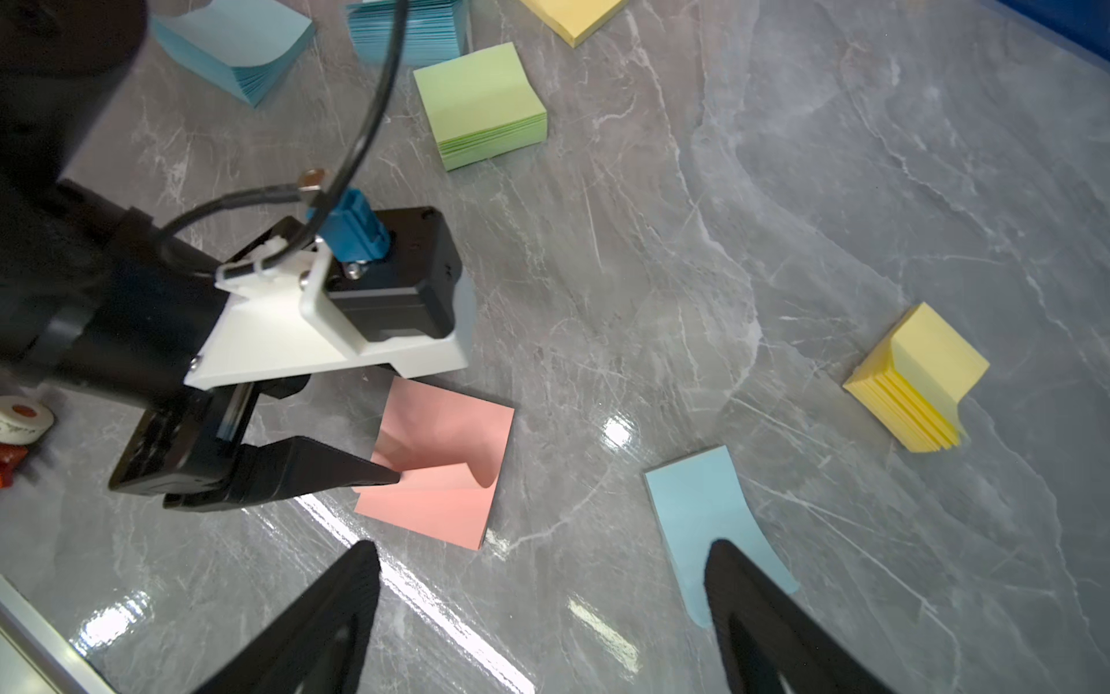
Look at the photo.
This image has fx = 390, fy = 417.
Q: If you widened the canvas to add room next to the pink page @ (445, 432) on the side away from the blue page @ (703, 512), which edge would you extend, right or left?
A: left
Q: Suppose the picture is reflected across a vertical line. Would the pink page @ (445, 432) then sit to the right or left of the blue page @ (703, 512)?
A: right
